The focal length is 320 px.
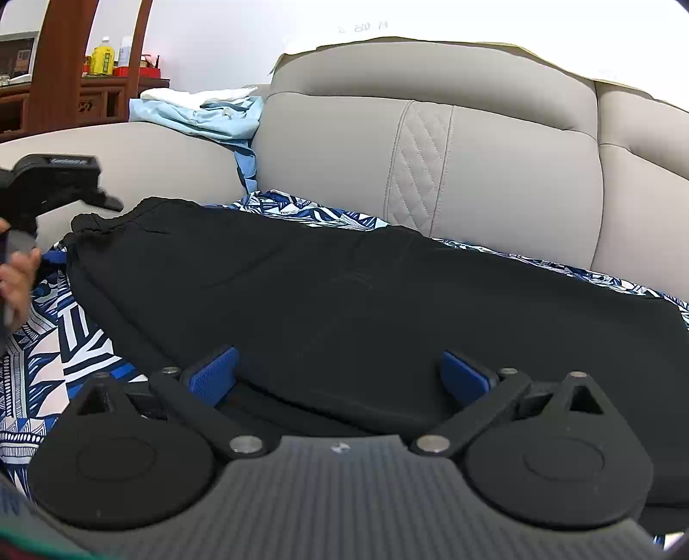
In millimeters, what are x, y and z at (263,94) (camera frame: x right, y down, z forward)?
(-203, -463, 723)

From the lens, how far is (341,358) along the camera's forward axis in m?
0.15

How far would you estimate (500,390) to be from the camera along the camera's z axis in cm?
7.8

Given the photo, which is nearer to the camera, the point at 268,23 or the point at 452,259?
the point at 452,259

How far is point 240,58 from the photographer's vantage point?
904 millimetres

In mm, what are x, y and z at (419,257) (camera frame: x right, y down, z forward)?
(58, -13, 242)

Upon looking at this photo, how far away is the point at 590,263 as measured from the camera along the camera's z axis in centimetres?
41.9

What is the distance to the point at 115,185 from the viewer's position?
353 millimetres

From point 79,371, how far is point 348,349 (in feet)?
0.51

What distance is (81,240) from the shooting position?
0.24m

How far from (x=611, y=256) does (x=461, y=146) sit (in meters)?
0.32

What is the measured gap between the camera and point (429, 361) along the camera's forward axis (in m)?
0.15

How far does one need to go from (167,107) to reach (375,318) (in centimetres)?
61.9

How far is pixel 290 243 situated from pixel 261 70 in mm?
924

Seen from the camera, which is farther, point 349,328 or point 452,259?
point 452,259

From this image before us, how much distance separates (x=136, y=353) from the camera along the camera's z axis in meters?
0.14

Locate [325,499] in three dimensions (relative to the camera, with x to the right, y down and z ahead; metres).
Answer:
(-0.003, 0.036, 0.043)

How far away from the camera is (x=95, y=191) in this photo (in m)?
0.22

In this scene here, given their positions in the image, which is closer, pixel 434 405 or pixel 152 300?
pixel 434 405

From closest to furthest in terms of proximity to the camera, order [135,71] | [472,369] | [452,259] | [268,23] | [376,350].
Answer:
[472,369] → [376,350] → [452,259] → [135,71] → [268,23]

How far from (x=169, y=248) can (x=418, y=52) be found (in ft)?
1.76

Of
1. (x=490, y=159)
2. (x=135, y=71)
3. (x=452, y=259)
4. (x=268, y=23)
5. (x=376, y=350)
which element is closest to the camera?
(x=376, y=350)

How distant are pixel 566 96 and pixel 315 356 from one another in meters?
0.60
